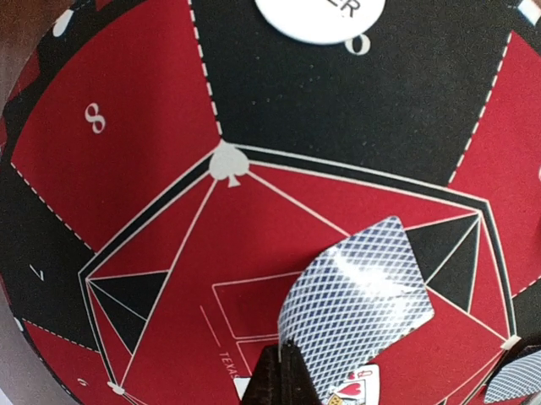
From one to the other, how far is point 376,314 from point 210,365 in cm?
9.8

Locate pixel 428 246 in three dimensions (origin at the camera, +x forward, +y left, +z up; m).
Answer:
(0.111, -0.064, -0.016)

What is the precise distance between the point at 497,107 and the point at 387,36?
0.055 meters

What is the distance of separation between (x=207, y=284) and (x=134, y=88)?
91 mm

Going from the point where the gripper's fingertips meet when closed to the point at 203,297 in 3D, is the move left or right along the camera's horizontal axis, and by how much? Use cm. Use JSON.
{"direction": "left", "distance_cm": 3.7}

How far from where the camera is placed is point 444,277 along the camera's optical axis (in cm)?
11.6

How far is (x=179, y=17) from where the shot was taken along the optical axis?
0.086 meters

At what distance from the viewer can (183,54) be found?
91 millimetres

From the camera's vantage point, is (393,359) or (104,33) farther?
(393,359)

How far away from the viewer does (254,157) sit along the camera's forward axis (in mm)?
104

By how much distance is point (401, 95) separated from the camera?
0.301 feet

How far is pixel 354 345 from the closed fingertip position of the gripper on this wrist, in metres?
0.043

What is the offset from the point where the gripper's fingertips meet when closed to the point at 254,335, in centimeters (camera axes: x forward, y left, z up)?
(4.0, 1.3, -1.0)

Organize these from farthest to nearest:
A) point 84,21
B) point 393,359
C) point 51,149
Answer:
point 393,359
point 51,149
point 84,21

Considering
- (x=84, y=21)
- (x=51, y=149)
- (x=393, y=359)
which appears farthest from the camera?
(x=393, y=359)

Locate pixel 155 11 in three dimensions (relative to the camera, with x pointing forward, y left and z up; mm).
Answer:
(85, 48, 78)

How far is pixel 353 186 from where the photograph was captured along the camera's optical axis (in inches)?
4.12

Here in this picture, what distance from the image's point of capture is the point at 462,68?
85mm

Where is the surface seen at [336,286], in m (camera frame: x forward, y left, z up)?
(0.115, -0.024, -0.032)

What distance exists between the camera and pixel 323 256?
114mm

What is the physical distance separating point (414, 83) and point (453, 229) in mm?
63

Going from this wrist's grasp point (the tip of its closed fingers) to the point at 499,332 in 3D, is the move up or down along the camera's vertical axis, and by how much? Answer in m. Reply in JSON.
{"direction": "down", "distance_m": 0.022}

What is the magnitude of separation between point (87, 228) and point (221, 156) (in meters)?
0.081

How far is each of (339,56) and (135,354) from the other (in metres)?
0.194

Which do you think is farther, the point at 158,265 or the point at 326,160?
the point at 158,265

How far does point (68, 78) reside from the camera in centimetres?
9.5

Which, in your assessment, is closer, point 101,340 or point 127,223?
point 127,223
